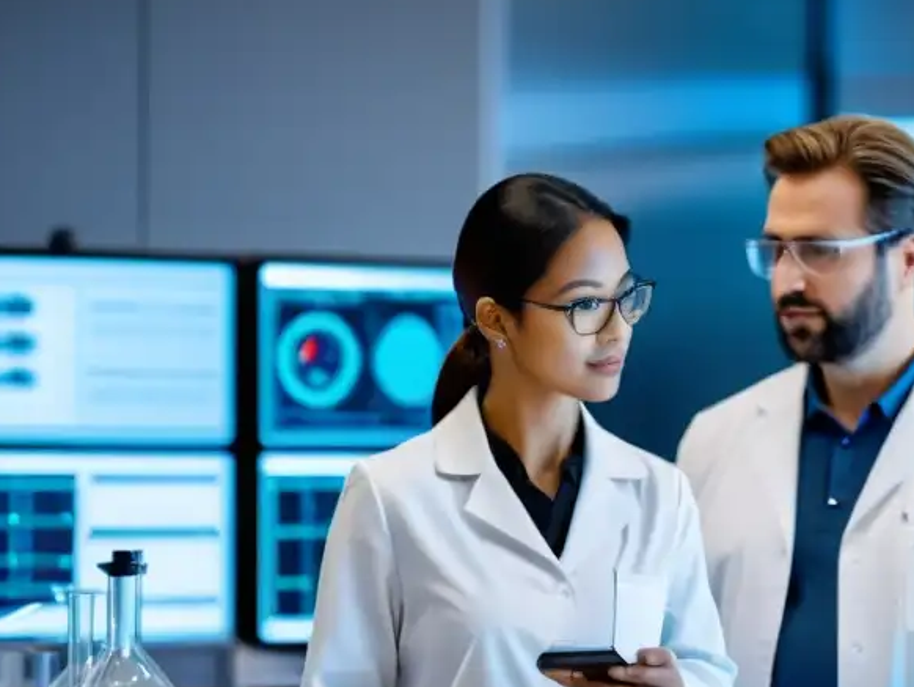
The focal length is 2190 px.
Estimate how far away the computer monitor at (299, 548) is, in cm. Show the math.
Edges: (305, 452), (303, 645)
True span ≈ 33.9 cm
Apparent span = √((305 − 303)² + (645 − 452)²) = 193 px
Distance = focal length × true span / apparent span = 2190 × 33.9 / 193 = 384.7 cm
